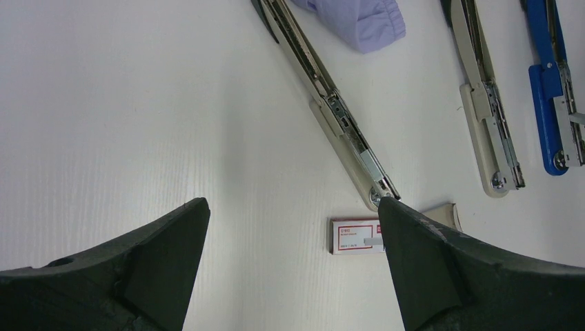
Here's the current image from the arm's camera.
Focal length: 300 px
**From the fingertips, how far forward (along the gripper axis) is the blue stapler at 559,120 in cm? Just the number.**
20.7

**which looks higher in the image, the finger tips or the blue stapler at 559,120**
the blue stapler at 559,120

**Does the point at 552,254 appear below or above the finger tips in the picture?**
below

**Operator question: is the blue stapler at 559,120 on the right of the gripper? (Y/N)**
Y

